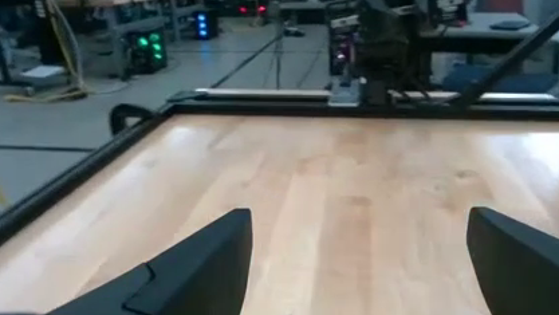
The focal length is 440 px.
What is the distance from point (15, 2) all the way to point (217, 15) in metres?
1.844

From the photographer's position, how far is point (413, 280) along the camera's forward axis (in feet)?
1.176

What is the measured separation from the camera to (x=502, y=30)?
48.15 inches

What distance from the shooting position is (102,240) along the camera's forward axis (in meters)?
0.442

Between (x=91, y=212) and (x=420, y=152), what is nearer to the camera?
(x=91, y=212)

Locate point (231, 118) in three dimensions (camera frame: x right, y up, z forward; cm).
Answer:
(-8.4, 6.9, 78.0)

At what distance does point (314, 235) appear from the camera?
0.429 m

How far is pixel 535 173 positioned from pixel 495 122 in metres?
0.200

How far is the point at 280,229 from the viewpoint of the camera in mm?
443

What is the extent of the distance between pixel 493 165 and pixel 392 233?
0.735 ft

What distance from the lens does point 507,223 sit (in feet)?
0.294

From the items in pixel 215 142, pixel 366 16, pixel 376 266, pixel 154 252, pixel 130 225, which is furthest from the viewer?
pixel 215 142

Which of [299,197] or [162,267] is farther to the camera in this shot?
[299,197]

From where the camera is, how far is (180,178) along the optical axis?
56.1cm

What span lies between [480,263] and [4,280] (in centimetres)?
41.9

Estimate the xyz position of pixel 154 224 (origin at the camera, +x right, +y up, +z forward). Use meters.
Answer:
(-0.128, -0.069, 0.466)

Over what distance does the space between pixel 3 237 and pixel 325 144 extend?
0.406m

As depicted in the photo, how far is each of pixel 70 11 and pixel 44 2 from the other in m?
0.219

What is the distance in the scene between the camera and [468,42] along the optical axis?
47.68 inches

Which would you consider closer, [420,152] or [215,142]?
[420,152]

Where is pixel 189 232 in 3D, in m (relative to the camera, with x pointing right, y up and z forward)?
(-0.089, -0.075, 0.448)

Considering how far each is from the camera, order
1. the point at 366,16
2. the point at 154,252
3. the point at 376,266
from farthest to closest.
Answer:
the point at 366,16
the point at 154,252
the point at 376,266

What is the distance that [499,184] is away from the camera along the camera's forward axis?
0.503 metres
